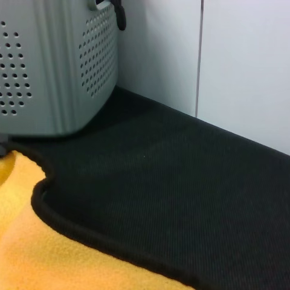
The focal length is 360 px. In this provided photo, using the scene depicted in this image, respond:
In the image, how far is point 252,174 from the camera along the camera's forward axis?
1.181 feet

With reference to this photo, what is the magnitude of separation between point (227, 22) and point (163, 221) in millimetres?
261

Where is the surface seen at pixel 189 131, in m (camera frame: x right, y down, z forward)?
(0.055, -0.017, 0.443)

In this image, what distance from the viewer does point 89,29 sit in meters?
0.40

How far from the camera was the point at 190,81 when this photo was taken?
510 mm

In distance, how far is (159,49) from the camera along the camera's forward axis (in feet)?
1.75

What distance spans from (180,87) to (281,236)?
294 millimetres

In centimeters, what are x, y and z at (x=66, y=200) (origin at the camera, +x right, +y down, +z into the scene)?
(-6.9, 4.9, 32.2)

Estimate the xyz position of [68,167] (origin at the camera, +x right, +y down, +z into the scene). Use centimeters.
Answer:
(-7.7, 2.3, 36.9)

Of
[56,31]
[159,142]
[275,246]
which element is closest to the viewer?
[275,246]

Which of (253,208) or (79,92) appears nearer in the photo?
(253,208)

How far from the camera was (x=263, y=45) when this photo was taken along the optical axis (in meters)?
0.41

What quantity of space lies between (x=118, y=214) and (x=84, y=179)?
6.2 cm

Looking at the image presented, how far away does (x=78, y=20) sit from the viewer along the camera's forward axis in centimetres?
37.2

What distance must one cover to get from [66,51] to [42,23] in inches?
1.56

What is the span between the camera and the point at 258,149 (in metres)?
0.40

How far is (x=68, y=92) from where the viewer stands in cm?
39.0

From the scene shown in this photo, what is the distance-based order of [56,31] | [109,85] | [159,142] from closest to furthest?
[56,31]
[159,142]
[109,85]

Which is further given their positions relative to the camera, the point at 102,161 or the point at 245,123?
the point at 245,123

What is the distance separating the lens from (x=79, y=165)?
0.37 m

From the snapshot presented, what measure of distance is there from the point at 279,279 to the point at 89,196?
0.548ft

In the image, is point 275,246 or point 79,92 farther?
point 79,92

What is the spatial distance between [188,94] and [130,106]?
3.39 inches
